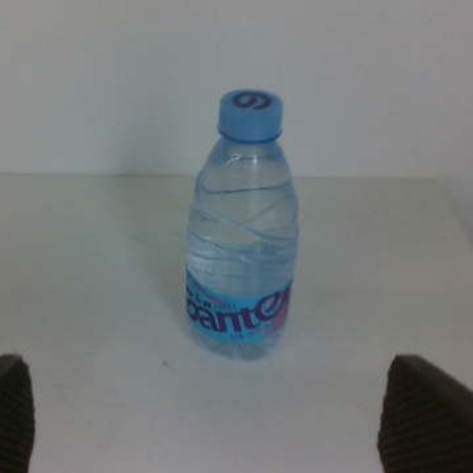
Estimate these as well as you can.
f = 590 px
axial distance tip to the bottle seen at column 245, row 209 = 0.195 metres
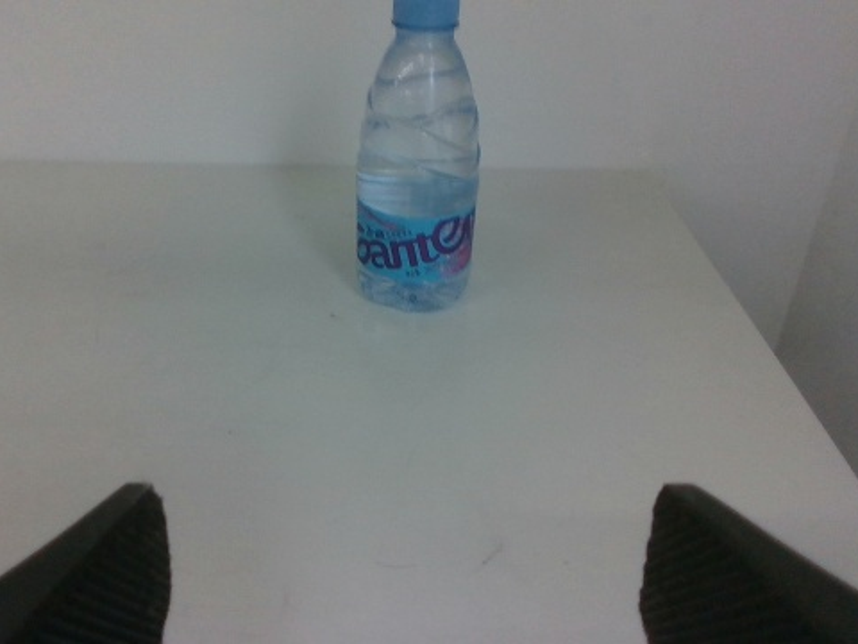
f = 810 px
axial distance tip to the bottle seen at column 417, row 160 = 0.312 metres
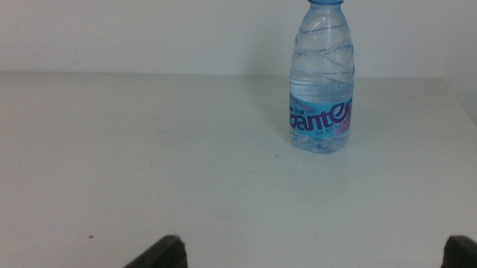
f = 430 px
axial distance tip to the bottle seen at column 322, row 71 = 0.310 metres
